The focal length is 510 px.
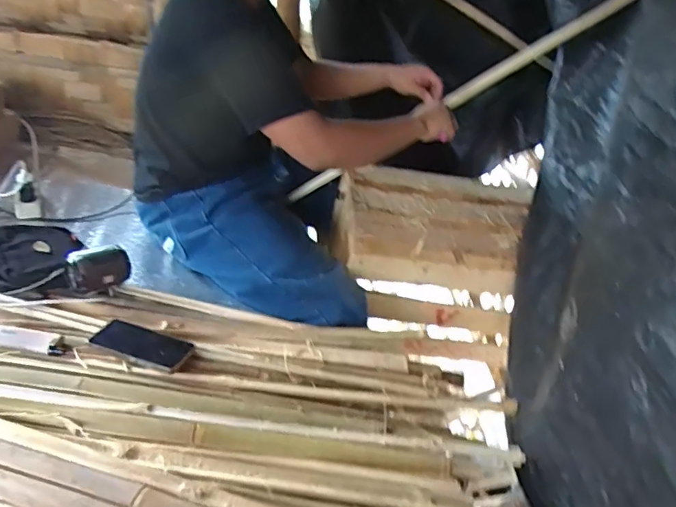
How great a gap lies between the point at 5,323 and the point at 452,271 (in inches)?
32.61

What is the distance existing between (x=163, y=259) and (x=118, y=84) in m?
0.651

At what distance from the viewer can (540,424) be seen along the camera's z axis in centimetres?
76.6

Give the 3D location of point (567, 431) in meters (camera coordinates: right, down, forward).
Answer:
(0.305, 0.239, 0.704)

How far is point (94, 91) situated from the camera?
4.632ft

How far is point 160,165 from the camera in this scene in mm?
1009

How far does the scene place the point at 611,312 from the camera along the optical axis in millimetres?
651

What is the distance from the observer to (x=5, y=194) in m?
1.071

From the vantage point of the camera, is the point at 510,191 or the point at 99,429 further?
the point at 510,191

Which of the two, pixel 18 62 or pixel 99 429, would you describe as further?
pixel 18 62

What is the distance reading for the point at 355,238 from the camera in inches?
39.73

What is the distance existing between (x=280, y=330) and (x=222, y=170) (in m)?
0.359

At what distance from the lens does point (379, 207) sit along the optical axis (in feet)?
3.859

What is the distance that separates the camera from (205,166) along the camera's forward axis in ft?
3.375

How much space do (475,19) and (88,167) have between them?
4.030ft

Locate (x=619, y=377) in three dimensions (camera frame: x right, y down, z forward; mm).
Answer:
(326, 144, 615)

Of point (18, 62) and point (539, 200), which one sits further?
point (18, 62)

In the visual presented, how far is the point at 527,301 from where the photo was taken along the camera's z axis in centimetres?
96.4

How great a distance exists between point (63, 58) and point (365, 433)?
123.5cm

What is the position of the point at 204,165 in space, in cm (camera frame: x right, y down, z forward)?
(-27.3, -17.9, 102.7)

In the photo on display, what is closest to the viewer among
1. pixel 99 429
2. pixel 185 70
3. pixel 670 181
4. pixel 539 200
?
pixel 670 181

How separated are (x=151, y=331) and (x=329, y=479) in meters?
0.383

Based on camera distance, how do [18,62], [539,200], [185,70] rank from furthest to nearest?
[18,62]
[539,200]
[185,70]
